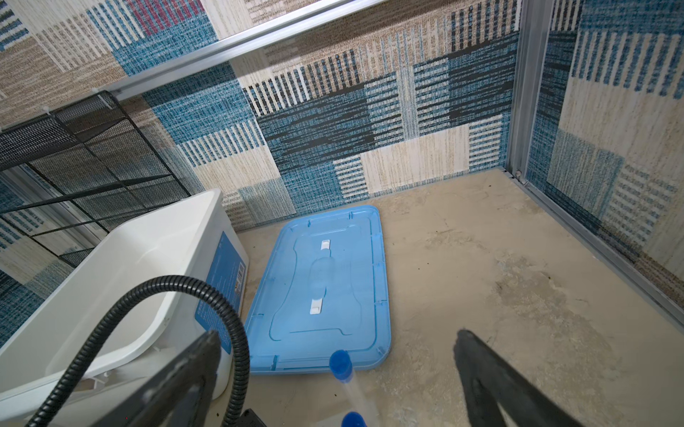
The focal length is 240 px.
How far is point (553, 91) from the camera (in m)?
0.440
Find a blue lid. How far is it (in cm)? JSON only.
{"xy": [319, 310], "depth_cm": 40.2}
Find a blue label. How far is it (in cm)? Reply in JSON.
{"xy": [226, 272], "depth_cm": 43.8}
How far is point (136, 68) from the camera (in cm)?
49.2
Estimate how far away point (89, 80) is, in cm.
50.3
